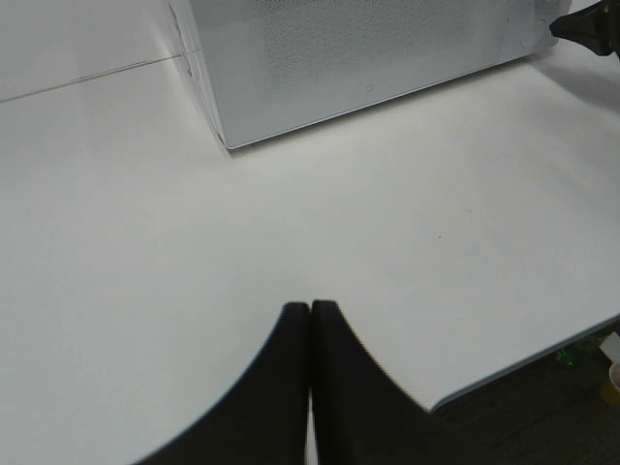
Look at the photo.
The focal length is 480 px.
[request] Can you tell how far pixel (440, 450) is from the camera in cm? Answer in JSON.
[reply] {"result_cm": 6}
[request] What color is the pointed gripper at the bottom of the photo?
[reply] The pointed gripper is black.
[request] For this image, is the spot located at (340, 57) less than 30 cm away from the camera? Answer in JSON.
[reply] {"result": false}
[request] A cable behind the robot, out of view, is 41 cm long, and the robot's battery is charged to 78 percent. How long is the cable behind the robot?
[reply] The cable is 41 cm long.
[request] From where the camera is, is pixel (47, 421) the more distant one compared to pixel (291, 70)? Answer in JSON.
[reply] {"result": false}
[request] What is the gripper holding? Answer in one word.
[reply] Nothing
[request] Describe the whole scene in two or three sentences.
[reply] A smooth white tabletop fills most of the view, with a dark, pointed gripper reaching in from the bottom. A grey, box-like object with straight edges stands at the top, and part of another dark object shows at the upper right. Beyond the table's edge at the lower right is a dark area with a few partly visible items.
